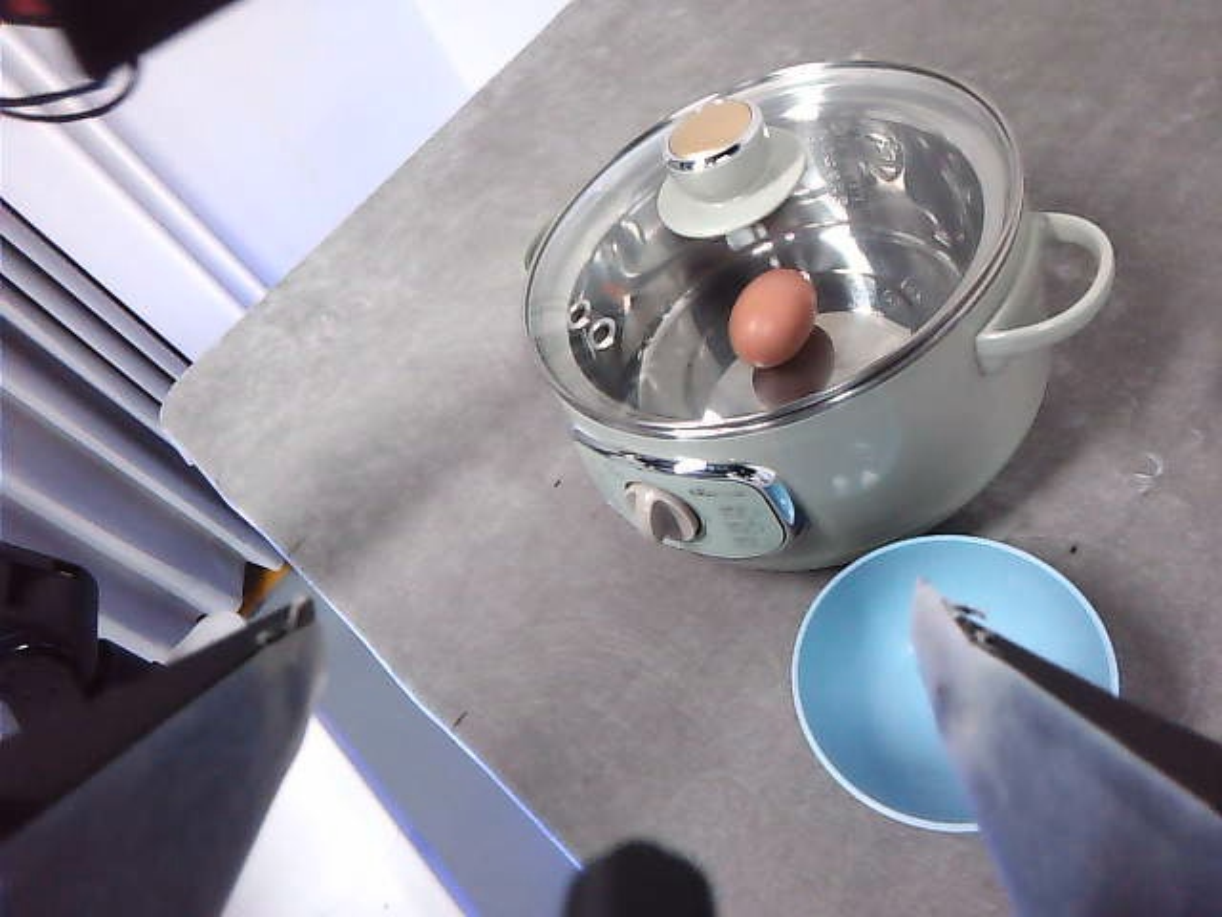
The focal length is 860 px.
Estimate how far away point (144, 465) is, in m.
1.48
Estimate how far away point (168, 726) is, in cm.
9.0
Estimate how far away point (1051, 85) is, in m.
0.57
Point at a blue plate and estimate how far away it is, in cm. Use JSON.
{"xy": [860, 692], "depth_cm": 38.1}
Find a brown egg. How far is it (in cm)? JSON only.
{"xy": [774, 306], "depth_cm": 44.1}
